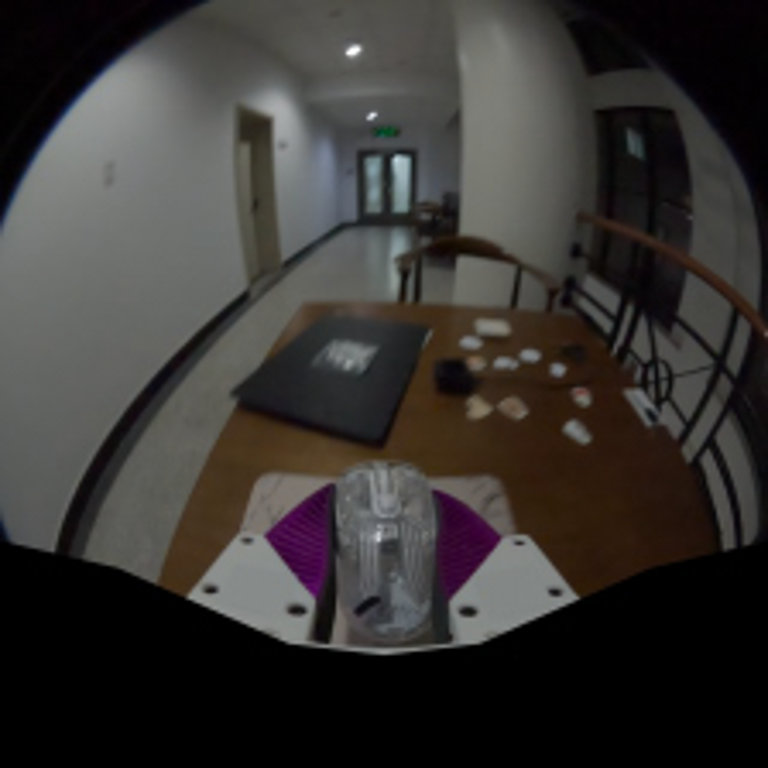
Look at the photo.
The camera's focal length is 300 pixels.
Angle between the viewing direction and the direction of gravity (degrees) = 53
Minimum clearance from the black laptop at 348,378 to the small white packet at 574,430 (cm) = 22.8
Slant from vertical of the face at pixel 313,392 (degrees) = 87
